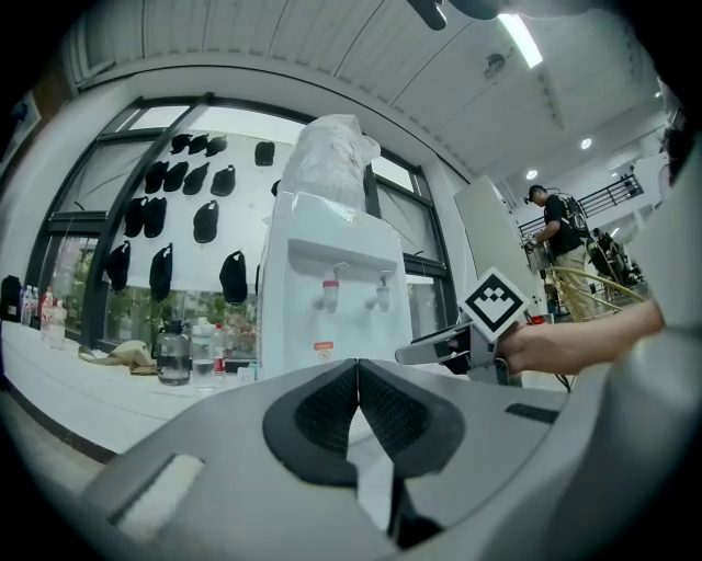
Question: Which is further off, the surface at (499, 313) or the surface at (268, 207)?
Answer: surface at (268, 207)

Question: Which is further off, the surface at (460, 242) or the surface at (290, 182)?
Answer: surface at (460, 242)

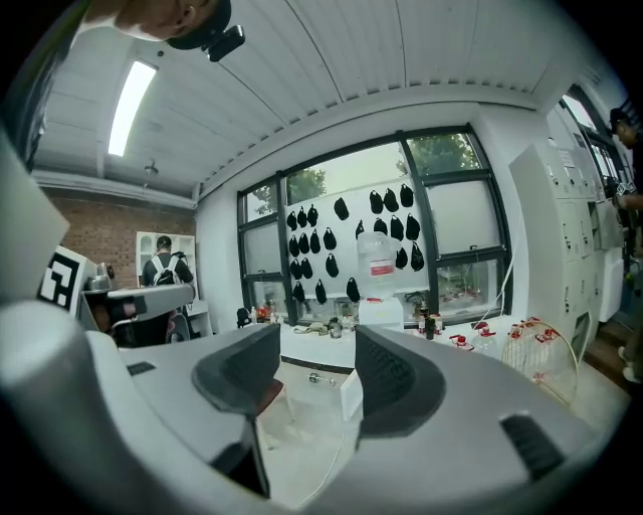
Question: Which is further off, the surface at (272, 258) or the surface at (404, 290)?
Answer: surface at (272, 258)

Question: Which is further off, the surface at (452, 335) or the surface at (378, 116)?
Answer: surface at (378, 116)

